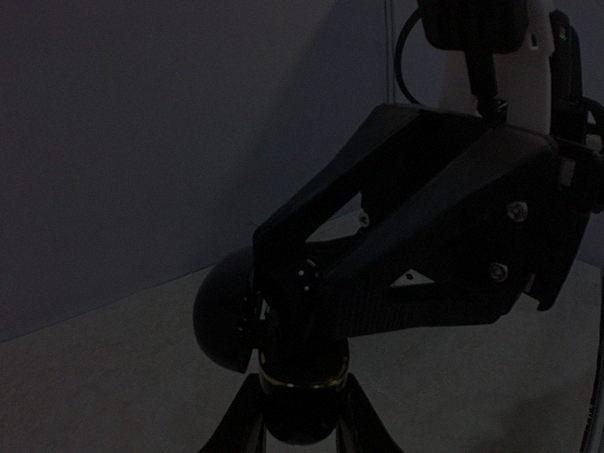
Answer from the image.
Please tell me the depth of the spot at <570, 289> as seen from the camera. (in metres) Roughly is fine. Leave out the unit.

0.48

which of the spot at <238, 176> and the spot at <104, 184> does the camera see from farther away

spot at <238, 176>

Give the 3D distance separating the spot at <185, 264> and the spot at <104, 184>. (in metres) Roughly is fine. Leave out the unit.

0.24

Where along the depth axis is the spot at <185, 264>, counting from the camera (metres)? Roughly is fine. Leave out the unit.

0.64

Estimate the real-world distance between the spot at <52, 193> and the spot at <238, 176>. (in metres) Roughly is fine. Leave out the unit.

0.38

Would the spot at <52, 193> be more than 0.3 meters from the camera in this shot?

yes

